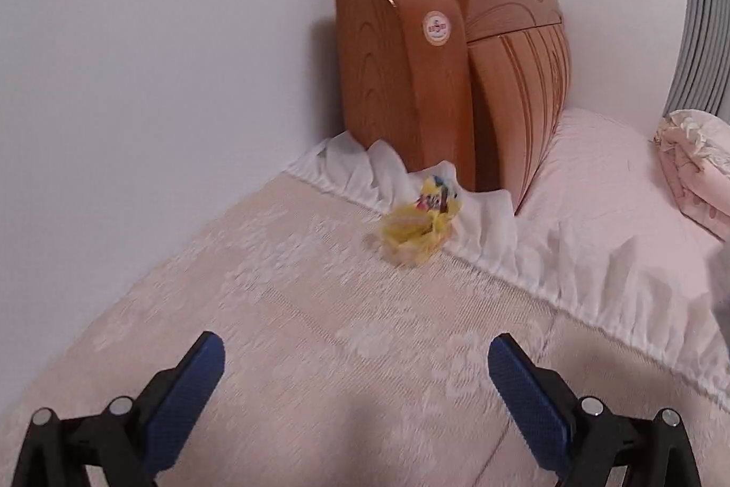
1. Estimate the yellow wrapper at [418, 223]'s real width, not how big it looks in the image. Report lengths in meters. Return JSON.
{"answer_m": 0.041}
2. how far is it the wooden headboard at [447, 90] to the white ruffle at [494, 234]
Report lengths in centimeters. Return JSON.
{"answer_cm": 16.2}
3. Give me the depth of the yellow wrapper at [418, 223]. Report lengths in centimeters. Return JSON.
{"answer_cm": 22.7}
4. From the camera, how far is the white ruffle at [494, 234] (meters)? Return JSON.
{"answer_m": 0.243}
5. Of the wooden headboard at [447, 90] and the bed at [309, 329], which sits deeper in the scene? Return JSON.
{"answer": "wooden headboard"}
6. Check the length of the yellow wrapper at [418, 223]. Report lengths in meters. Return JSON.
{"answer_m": 0.073}
